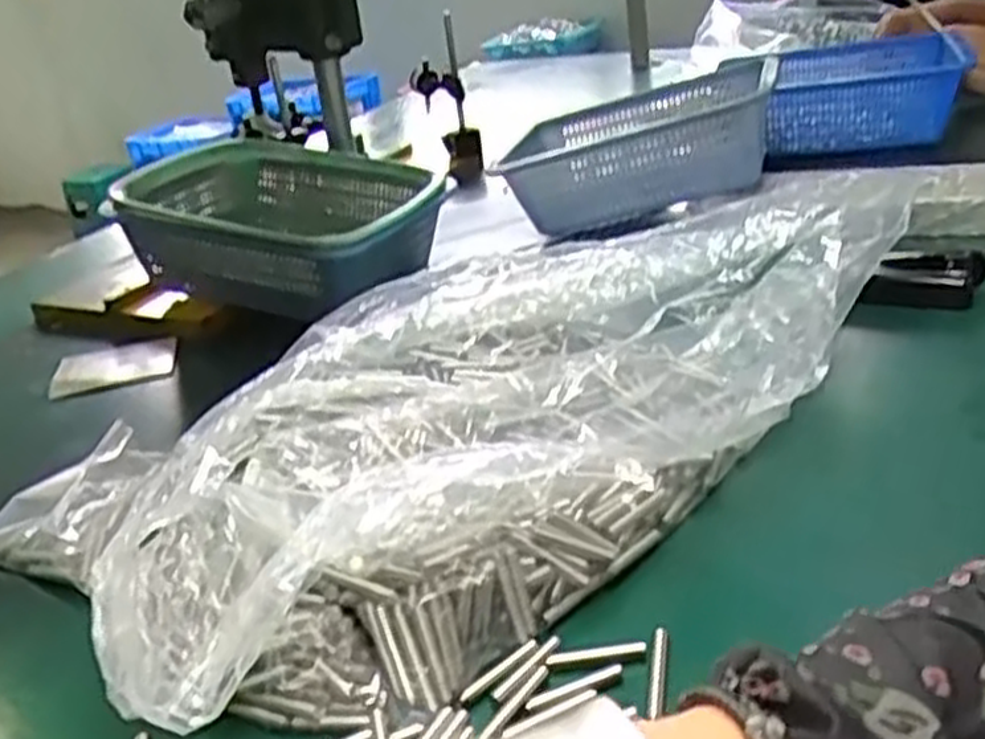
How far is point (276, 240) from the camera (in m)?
0.94
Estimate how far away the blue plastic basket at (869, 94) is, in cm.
124.2
